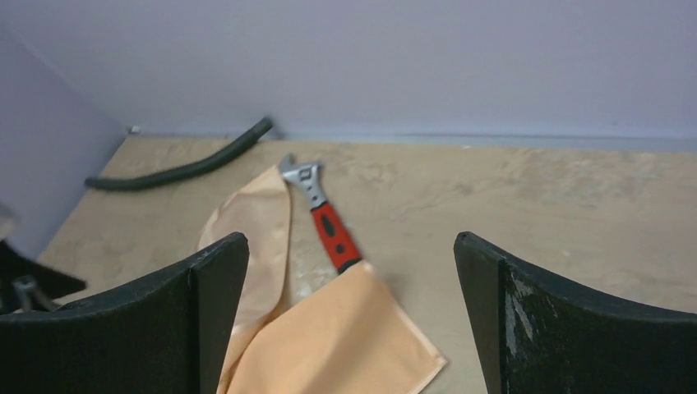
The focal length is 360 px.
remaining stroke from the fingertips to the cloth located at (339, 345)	3 cm
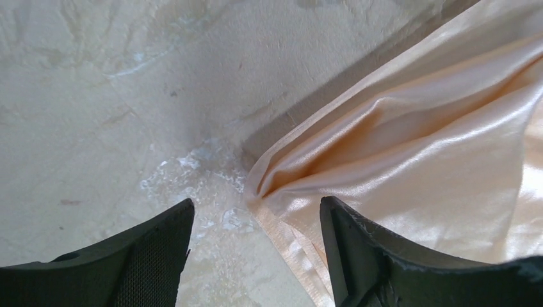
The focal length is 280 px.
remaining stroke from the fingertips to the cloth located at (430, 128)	5 cm
